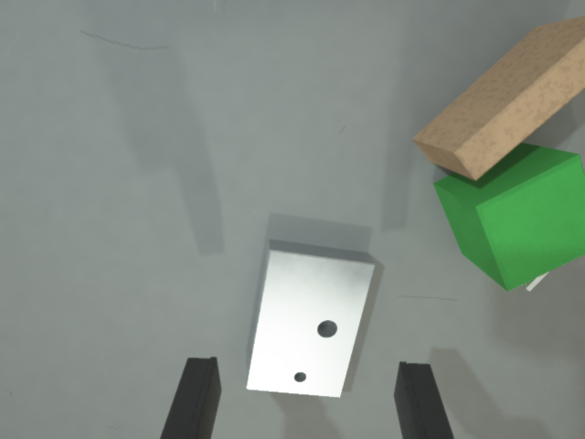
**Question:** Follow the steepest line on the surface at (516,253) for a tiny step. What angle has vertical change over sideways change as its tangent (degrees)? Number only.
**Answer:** 0

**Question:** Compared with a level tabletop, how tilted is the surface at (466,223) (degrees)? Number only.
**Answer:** 90

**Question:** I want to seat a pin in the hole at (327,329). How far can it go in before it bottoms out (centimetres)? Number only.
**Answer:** 0.9

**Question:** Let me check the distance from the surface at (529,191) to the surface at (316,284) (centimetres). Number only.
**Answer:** 8.2

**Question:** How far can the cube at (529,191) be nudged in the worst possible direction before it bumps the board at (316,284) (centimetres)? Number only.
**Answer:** 3.6

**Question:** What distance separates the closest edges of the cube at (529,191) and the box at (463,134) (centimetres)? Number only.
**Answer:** 0.9

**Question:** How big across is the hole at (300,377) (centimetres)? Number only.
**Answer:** 0.6

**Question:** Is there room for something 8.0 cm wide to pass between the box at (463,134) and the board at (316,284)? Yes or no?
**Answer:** No.

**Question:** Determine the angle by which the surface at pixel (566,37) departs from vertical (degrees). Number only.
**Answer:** 0

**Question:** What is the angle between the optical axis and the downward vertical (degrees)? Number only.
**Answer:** 19

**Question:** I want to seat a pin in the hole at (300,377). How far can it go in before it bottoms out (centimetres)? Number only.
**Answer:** 0.5

